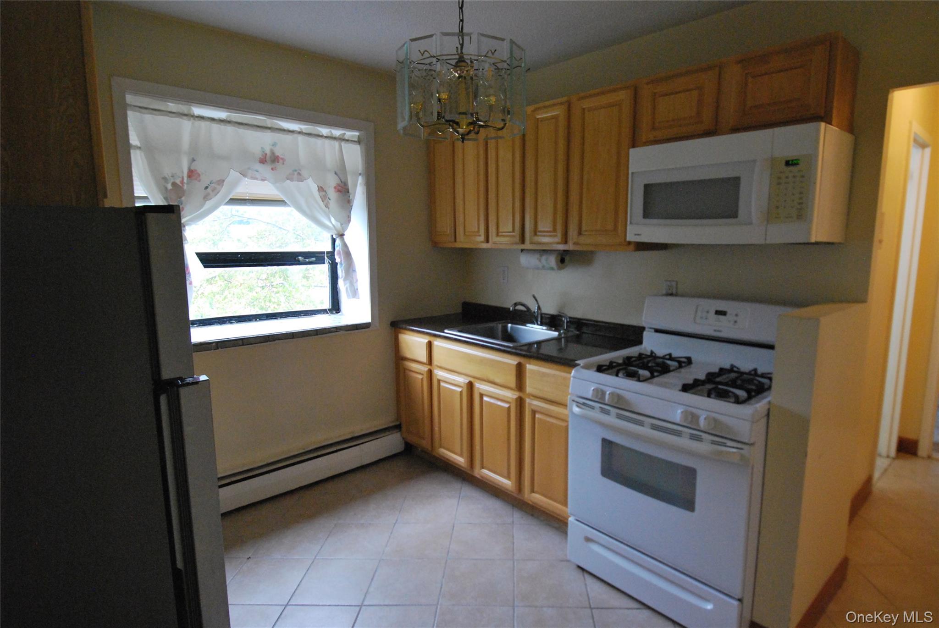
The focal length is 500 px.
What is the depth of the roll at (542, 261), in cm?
297.0
